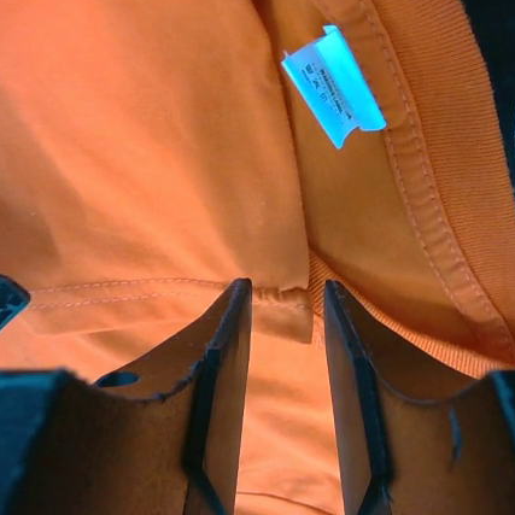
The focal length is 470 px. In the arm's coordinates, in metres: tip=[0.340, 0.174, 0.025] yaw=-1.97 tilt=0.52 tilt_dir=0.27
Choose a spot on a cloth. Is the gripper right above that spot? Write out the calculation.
Cloth: at (113, 150)
Going straight down, the gripper lands at: (292, 281)
Error right in the image ≈ -0.060 m
Error up in the image ≈ 0.040 m
Image right, in the arm's axes = (cos(yaw), sin(yaw)) = (cos(-1.97), sin(-1.97)) = (-0.389, -0.921)
Image up, in the arm's axes = (-sin(yaw), cos(yaw)) = (0.921, -0.389)
Move = error right × image right + error up × image up = -0.060 × (-0.389, -0.921) + 0.040 × (0.921, -0.389) = (0.060, 0.040) m
Target = tip + move = (0.340, 0.174) + (0.060, 0.040) = (0.400, 0.214) m
Distance to move = √(0.060² + 0.040²) = 0.072 m
Lined up (within 0.02 m)? 0.072 ≥ 0.02, so no
